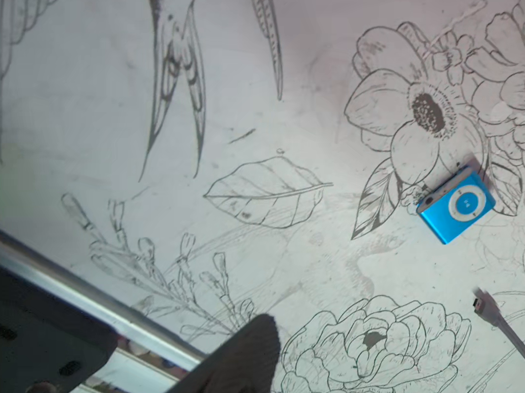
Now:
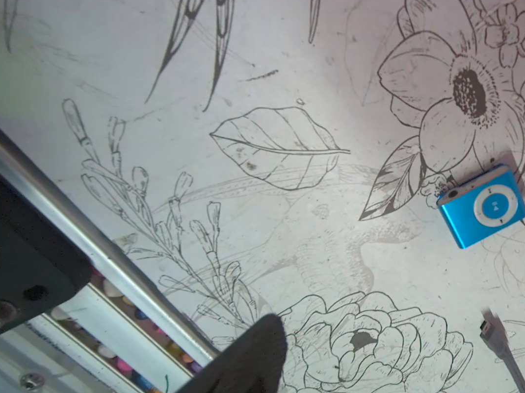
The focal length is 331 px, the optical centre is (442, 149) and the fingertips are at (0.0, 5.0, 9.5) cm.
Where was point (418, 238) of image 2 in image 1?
[406, 243]
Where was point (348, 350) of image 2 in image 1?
[362, 350]
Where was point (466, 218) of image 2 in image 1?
[444, 218]
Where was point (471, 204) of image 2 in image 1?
[446, 206]
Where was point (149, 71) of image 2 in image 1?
[138, 154]
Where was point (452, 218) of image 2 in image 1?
[432, 221]
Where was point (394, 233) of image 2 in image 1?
[384, 244]
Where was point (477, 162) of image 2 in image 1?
[445, 168]
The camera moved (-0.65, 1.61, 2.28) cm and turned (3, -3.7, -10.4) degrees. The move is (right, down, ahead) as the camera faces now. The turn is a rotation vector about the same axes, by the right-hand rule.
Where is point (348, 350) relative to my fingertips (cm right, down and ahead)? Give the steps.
Match in image 1: (362, 350)
Lens distortion: small
With the camera's turn undone = (362, 350) rotated by (-3, 3.7, 10.4) degrees = (345, 354)
Disparity in y = 354 - 350 = 4 px, too small to triangulate
Depth by eye ≈ 20.2 cm
Right of the camera ≈ -5.7 cm
Down from the camera ≈ 11.5 cm
From the fingertips = (right, down, depth) - fingertips = (-5.7, 11.5, 20.2) - (0.0, 5.0, 9.5) = (-5.7, 6.5, 10.7) cm
Between the fingers? no
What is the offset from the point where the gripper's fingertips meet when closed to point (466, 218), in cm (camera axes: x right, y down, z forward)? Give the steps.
Match in image 1: (444, 218)
Lens distortion: small
With the camera's turn undone = (444, 218) rotated by (-3, 3.7, 10.4) degrees = (451, 237)
Disparity in y = 237 - 218 = 19 px
Pixels from centre = 237 - 149 = 88 px
Depth = (focal length * move down - pixels from centre * move ahead) / disparity = (331 * 1.61 - 88 * 2.28) / 19 = (532.91 - 200.64) / 19 = 332.27 / 19 = 17.5 cm
Right of the camera ≈ 1.3 cm
Down from the camera ≈ 3.5 cm
From the fingertips = (right, down, depth) - fingertips = (1.3, 3.5, 17.5) - (0.0, 5.0, 9.5) = (1.3, -1.5, 8.0) cm
Between the fingers? no
